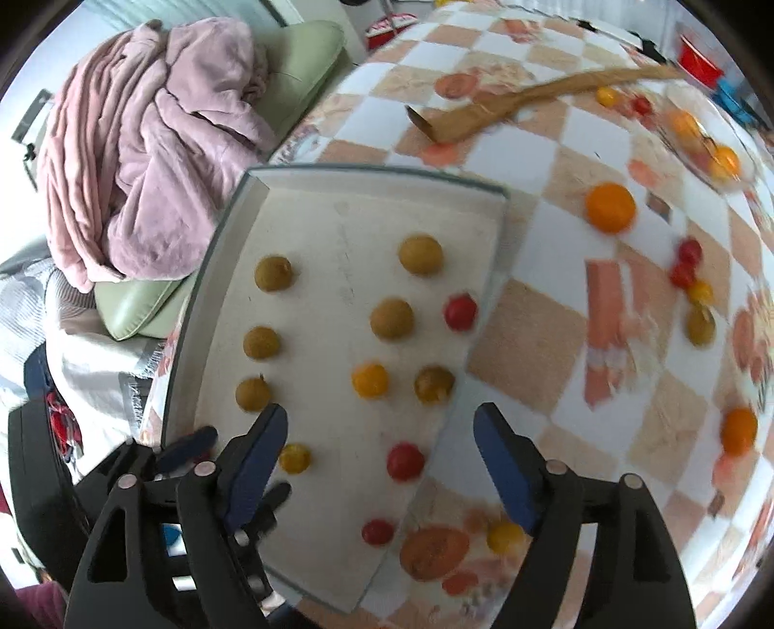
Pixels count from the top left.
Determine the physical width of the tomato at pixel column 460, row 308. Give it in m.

That'd be about 0.019 m.

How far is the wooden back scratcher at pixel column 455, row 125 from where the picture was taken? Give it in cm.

Somewhere near 19.7 cm.

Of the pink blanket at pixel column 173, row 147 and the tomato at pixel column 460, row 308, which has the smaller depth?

Closer: the tomato

